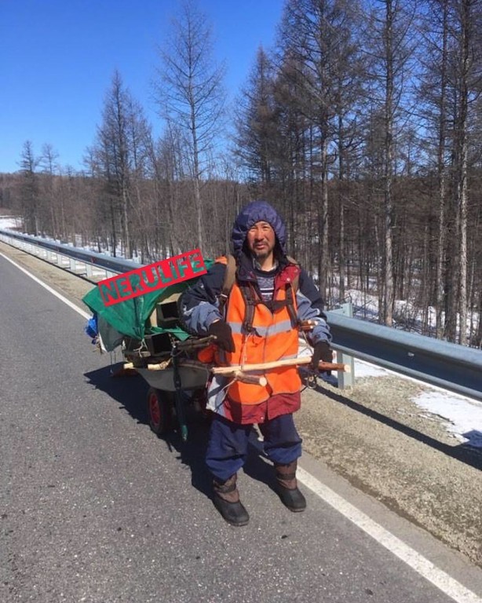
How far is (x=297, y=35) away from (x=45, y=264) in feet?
44.4

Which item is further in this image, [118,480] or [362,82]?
[362,82]

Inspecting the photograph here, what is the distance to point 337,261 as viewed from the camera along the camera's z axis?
32969mm

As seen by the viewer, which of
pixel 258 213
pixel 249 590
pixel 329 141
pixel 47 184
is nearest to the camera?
pixel 249 590

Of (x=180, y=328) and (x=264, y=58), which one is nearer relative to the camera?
(x=180, y=328)

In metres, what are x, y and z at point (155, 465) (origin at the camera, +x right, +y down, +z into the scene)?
(-0.59, 1.13, 3.36)

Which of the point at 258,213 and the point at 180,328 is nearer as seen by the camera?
the point at 258,213

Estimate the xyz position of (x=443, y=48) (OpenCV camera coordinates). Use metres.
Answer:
(5.81, -7.28, 14.04)

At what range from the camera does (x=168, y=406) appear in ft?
12.5

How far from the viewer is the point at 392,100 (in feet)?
50.8

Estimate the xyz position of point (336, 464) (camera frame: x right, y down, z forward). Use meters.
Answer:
(0.64, 1.10, 3.28)

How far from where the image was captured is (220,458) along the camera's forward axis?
2828mm

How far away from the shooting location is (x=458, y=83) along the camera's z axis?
44.7 feet

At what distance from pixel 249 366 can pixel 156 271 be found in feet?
4.43

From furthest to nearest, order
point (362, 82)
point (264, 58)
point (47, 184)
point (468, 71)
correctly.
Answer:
point (47, 184) → point (264, 58) → point (362, 82) → point (468, 71)

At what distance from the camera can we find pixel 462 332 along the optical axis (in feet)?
49.4

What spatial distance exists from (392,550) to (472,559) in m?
0.36

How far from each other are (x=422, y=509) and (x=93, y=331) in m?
3.05

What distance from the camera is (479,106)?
44.5 ft

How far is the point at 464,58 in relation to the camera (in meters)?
13.2

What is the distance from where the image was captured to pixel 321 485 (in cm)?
304

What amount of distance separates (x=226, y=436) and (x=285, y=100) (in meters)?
22.2

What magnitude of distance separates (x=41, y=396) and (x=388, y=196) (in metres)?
14.5
